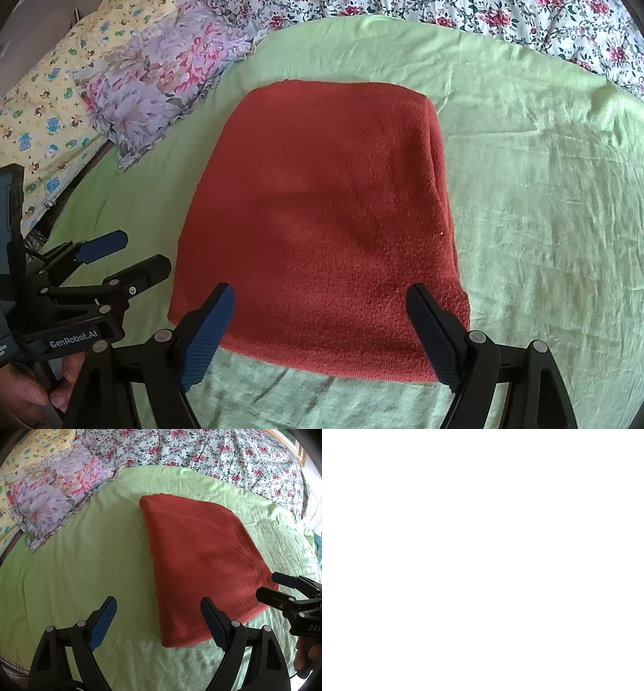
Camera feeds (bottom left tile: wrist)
- The spot at (x=216, y=505) vs the rust-red terry cloth at (x=199, y=557), which is nearer the lens? Answer in a sentence.
- Pretty sure it's the rust-red terry cloth at (x=199, y=557).
- In three-dimensional space, how far apart are the spot at (x=83, y=579) and the light green sheet at (x=90, y=553)? (Unit: millimeters) Answer in a sentence.
- That's roughly 54 mm.
- How much distance separates the camera from the spot at (x=225, y=480)? (Unit: millimeters) Tell me briefly.
- Approximately 369 mm.
- I want to know how far the spot at (x=166, y=610) is from the rust-red terry cloth at (x=199, y=557). (Unit: millimeters) Answer in a sentence.
- That's roughly 92 mm.
- Estimate the camera's range to the light green sheet at (x=90, y=553). (Unit: millimeters) Answer in a sentence.
- That's 224 mm.
- Of the spot at (x=53, y=584) and the spot at (x=166, y=610), which one is farther from the camera? Answer in a sentence.
- The spot at (x=53, y=584) is the more distant one.
